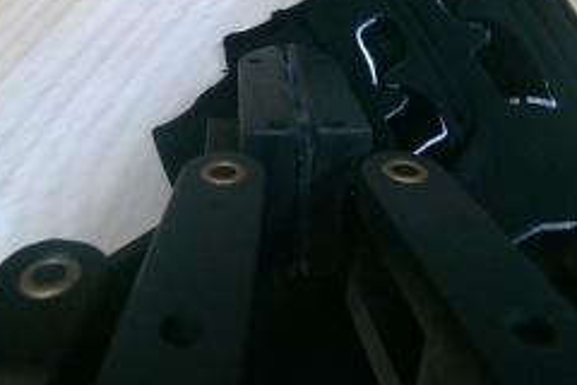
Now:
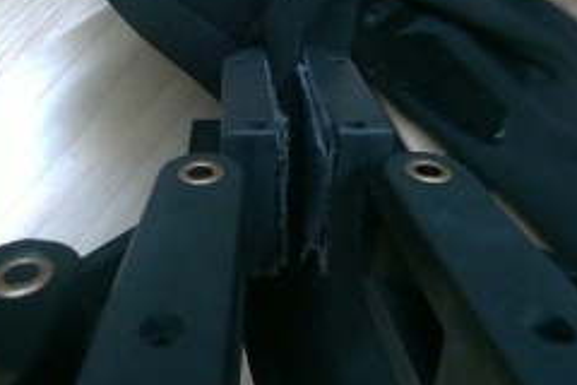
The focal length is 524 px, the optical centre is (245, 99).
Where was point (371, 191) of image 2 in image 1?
on the gripper
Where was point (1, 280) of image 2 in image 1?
on the gripper
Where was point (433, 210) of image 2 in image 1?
on the gripper
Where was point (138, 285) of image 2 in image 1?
on the gripper
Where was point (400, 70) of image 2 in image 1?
out of view
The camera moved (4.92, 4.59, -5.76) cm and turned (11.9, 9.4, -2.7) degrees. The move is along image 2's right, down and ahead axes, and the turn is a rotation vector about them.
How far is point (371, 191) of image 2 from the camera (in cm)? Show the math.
Same point in image 1: it moves with the camera, so can't triangulate
Depth ~ 7.8 cm
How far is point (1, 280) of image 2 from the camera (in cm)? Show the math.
Same point in image 1: it moves with the camera, so can't triangulate
Depth ~ 5.9 cm
